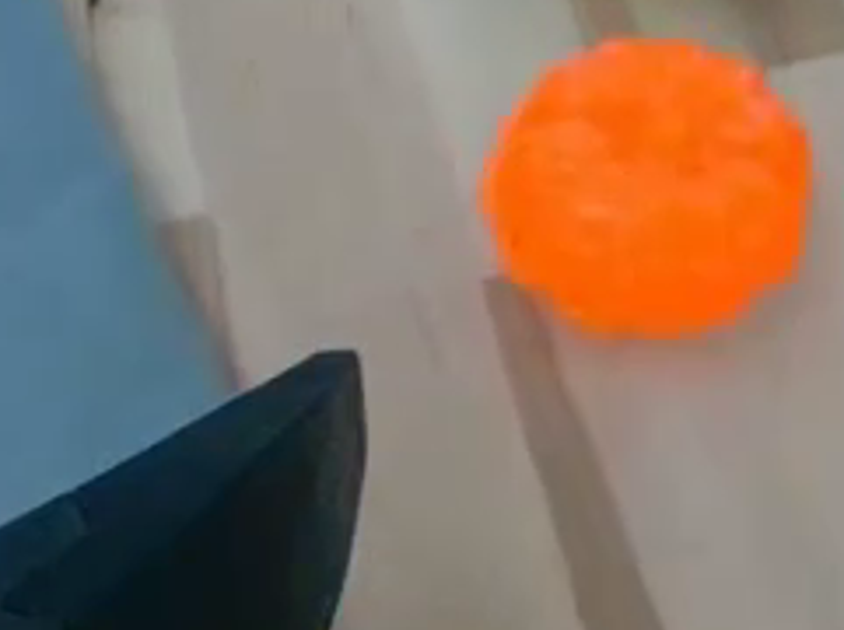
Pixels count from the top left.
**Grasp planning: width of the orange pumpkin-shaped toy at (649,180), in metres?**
0.05 metres

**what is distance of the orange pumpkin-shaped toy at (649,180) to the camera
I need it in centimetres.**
17 centimetres

